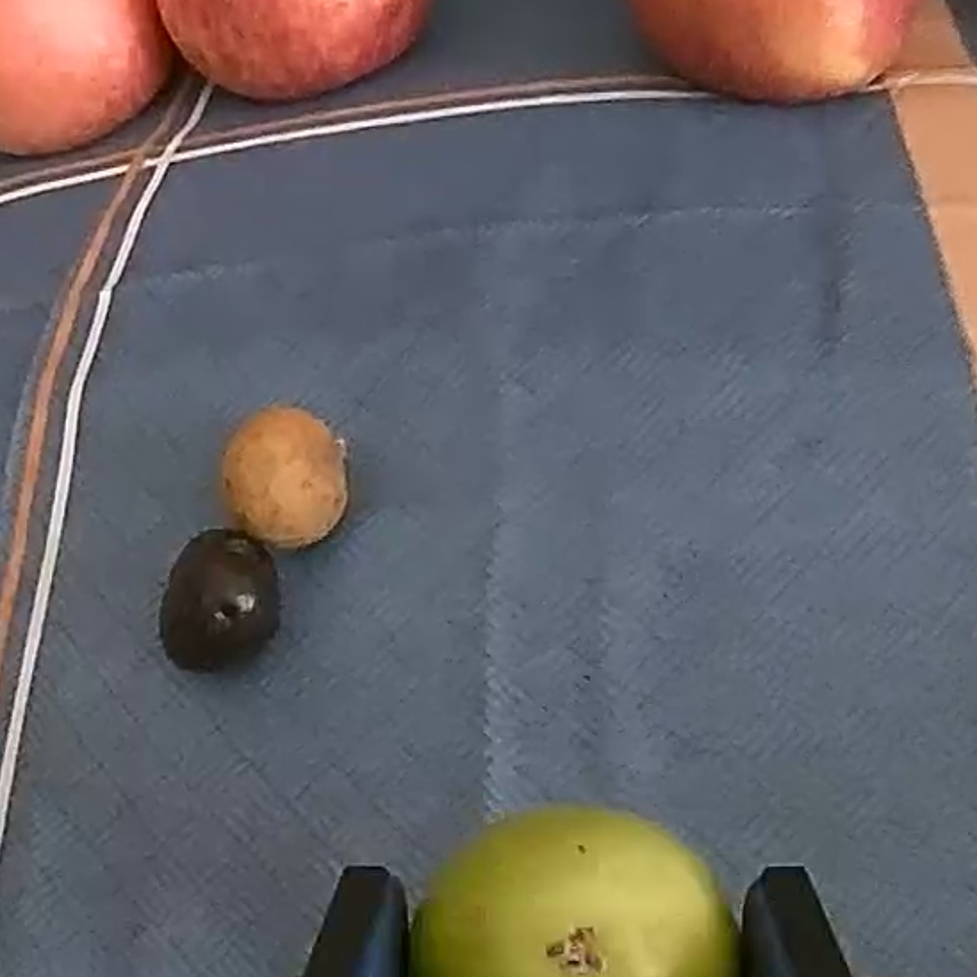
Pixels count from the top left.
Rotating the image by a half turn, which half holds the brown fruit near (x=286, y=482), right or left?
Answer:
Right
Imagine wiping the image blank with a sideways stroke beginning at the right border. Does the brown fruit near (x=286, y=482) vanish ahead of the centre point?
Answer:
No
